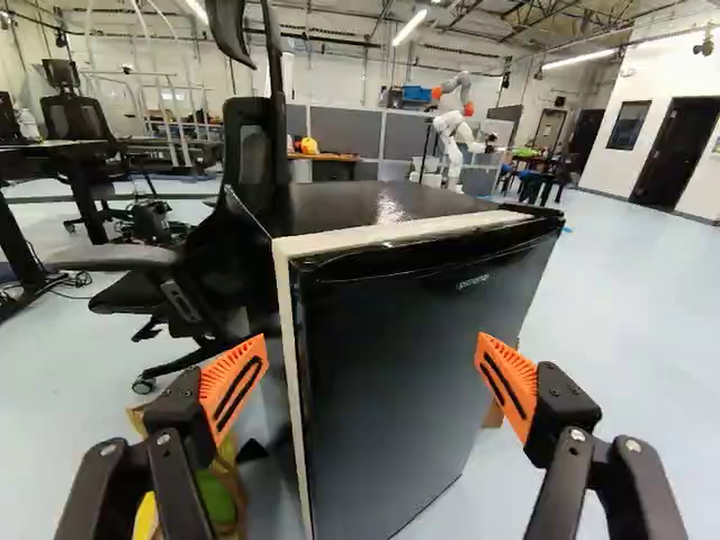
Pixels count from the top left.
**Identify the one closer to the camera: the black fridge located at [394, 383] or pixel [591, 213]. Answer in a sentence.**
Looking at the black fridge located at [394, 383] and pixel [591, 213], what sits nearer the lens is the black fridge located at [394, 383].

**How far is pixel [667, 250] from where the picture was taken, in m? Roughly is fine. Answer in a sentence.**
In camera coordinates, pixel [667, 250] has a depth of 3.03 m.

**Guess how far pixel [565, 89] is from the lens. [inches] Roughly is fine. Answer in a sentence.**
Pixel [565, 89] lies at roughly 256 in from the camera.

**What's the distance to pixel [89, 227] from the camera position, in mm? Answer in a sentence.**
From where the picture was taken, pixel [89, 227] is about 1804 mm away.

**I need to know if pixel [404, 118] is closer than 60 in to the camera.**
no

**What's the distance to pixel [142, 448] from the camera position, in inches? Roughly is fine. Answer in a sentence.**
The z-distance from the camera to pixel [142, 448] is 4 in.

